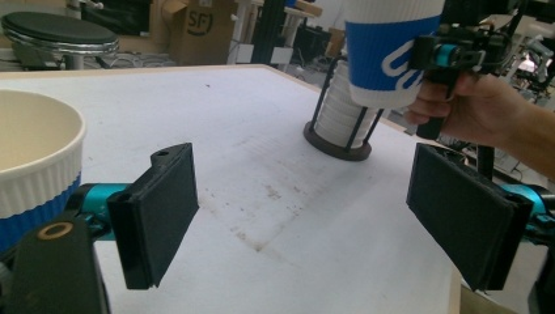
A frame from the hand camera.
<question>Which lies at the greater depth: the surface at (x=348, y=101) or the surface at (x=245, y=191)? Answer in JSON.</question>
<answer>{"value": "surface at (x=348, y=101)"}</answer>
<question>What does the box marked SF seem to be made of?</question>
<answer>Brown cardboard</answer>
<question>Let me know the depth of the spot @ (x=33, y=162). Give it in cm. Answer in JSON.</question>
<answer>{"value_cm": 10.8}</answer>
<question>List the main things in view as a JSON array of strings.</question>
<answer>["white and blue cup on the left", "white and blue cup held up on the right", "white table", "black gripper jaws", "person's hand", "stack of white cups or lids in a black holder", "black stool", "cardboard box"]</answer>
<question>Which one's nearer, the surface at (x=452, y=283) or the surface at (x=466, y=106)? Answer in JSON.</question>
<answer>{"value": "surface at (x=452, y=283)"}</answer>
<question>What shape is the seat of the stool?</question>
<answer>The stool's seat is round.</answer>
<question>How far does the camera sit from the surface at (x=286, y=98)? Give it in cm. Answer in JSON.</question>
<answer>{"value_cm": 56.8}</answer>
